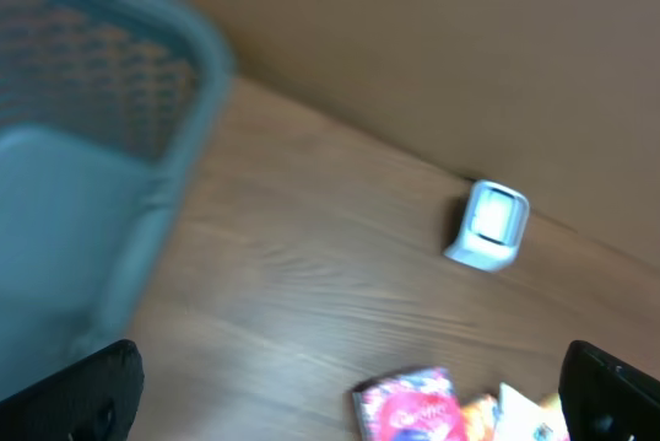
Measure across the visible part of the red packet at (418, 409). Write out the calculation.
Actual span ≈ 13.4 cm
Endpoints: (359, 422), (456, 402)
Apparent span = √((456 − 359)² + (422 − 402)²) = 99 px
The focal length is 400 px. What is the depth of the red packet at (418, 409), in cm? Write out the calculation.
Depth = focal length × actual span ÷ apparent span = 400 × 13.4 ÷ 99 = 54.1 cm
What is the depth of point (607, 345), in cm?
71.7
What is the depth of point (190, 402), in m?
0.477
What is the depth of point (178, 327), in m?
0.502
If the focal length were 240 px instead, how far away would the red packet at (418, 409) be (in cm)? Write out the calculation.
Depth = focal length × actual span ÷ apparent span = 240 × 13.4 ÷ 99 = 32.5 cm
